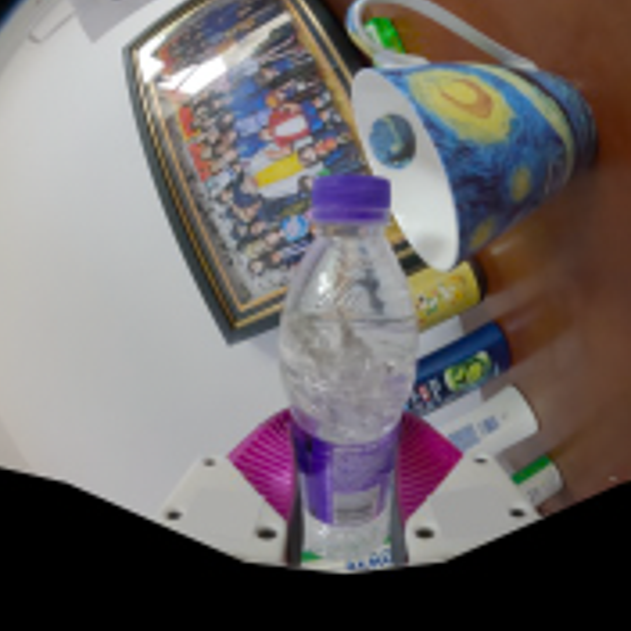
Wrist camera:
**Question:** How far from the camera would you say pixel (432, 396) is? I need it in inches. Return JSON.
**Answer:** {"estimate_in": 13.2}

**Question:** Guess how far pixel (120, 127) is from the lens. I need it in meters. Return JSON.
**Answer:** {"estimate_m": 0.425}

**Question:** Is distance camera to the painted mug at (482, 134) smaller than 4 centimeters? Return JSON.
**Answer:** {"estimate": false}

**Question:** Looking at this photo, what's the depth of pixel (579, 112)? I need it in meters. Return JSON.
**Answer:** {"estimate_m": 0.074}

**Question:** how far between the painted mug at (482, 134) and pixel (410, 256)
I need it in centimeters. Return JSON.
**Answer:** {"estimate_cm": 30.7}

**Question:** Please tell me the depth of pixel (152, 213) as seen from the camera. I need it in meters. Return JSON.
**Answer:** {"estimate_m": 0.469}

